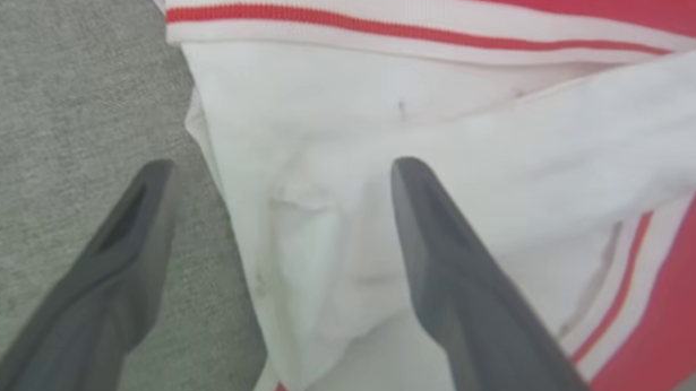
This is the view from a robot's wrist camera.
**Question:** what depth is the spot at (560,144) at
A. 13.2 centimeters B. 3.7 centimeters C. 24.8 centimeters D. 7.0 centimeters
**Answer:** A

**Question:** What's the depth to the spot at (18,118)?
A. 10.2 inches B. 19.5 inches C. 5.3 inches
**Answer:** C

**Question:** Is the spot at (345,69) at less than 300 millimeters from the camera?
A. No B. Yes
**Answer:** B

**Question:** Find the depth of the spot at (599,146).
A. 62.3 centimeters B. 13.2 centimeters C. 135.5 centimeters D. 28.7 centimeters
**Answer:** B

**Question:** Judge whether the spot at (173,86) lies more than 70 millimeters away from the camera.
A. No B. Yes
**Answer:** B

